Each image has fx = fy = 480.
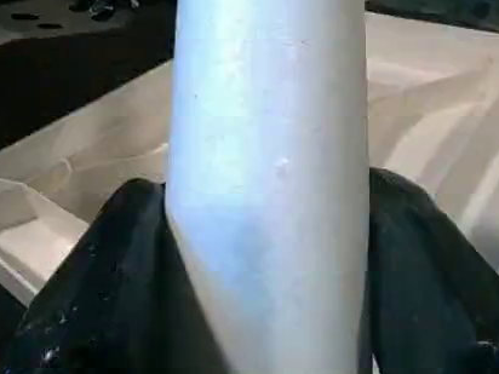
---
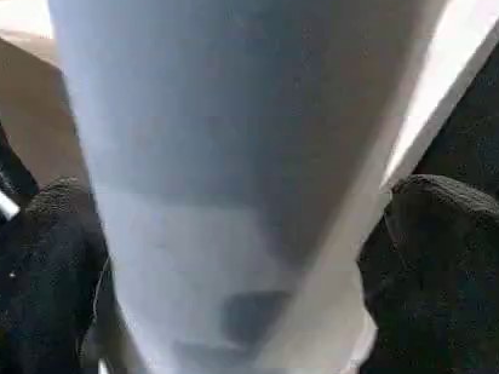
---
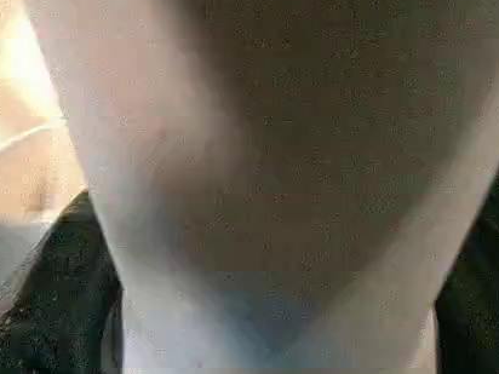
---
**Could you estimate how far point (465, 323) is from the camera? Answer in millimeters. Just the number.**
73

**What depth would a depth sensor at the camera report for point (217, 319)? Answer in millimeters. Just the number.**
62

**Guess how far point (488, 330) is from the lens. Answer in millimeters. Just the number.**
71

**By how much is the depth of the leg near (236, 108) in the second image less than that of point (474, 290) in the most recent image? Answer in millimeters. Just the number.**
29

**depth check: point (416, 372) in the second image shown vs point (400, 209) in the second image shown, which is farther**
point (416, 372) in the second image shown

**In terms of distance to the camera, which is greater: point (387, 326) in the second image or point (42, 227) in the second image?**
point (387, 326) in the second image

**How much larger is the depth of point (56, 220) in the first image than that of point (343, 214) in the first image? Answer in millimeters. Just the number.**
204

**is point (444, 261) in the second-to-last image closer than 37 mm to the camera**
no

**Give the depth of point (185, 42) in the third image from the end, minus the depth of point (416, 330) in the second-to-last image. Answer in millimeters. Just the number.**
-38

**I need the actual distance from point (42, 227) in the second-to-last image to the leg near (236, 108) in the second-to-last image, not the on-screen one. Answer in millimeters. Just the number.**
44

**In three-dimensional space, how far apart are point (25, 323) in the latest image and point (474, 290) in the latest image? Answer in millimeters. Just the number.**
65

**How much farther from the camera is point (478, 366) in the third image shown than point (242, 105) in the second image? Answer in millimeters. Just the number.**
25

